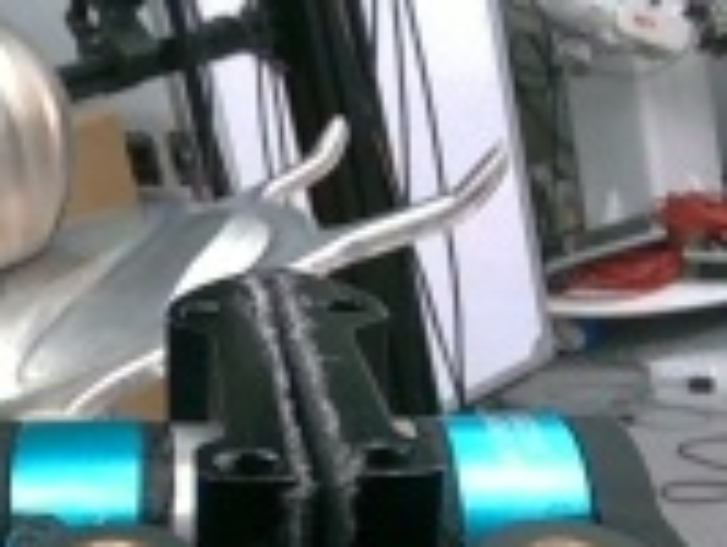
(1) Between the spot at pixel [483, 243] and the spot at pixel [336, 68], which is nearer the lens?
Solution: The spot at pixel [336, 68]
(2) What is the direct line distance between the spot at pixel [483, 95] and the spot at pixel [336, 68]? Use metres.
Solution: 1.1 m
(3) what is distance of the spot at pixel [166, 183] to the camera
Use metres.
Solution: 2.2 m
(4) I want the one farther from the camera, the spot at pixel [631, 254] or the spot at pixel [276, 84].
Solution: The spot at pixel [631, 254]
